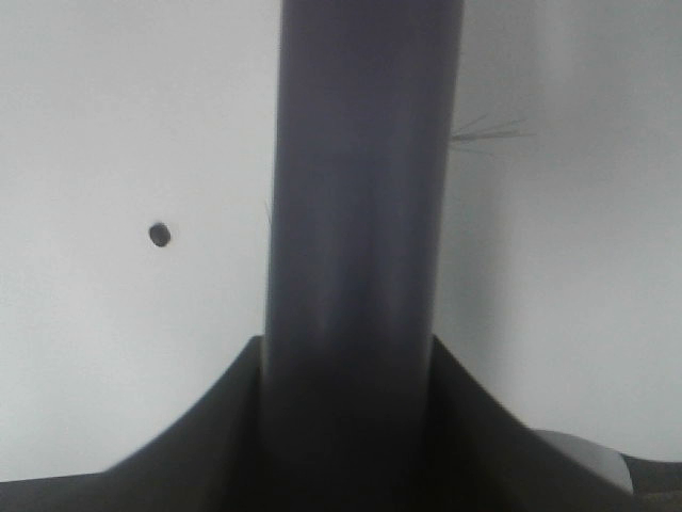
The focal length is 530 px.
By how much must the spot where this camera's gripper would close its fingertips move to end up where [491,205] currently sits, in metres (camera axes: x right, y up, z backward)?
(0.054, 0.043, -0.072)

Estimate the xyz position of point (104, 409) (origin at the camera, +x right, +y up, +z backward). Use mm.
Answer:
(-122, -88, -277)

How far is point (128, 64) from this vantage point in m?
0.213

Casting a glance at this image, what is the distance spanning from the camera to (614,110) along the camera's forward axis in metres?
0.174

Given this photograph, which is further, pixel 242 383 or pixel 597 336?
pixel 597 336

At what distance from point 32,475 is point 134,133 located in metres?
0.220

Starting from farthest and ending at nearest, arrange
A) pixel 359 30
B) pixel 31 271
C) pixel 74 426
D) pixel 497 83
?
1. pixel 74 426
2. pixel 31 271
3. pixel 497 83
4. pixel 359 30

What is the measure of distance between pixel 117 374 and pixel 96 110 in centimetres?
12.9

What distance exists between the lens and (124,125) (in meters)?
0.222

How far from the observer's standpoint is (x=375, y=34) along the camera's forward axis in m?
0.080

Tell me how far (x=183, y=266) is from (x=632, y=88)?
184 mm

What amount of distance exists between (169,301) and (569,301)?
16.8 centimetres

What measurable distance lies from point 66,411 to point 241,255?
0.476 ft

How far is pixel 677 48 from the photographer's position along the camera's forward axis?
164 millimetres

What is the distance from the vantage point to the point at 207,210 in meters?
0.224

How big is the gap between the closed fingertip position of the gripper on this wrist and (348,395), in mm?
34

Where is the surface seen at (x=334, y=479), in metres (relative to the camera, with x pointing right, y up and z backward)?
(-0.001, -0.040, -0.088)

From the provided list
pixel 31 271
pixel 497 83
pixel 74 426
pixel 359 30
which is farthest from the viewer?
pixel 74 426

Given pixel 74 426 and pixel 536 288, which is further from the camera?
pixel 74 426

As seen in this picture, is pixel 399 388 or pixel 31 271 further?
pixel 31 271

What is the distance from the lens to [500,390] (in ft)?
0.705

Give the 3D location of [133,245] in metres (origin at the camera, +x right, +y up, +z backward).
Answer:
(-0.093, -0.004, -0.239)

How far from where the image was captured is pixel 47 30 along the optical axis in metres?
0.218

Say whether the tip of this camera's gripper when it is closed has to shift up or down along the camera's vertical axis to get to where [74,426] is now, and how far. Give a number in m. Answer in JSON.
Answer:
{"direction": "down", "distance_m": 0.069}

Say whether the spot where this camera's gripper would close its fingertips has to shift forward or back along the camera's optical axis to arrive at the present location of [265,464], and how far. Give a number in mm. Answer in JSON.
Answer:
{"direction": "back", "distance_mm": 28}

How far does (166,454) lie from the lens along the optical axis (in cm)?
7.2
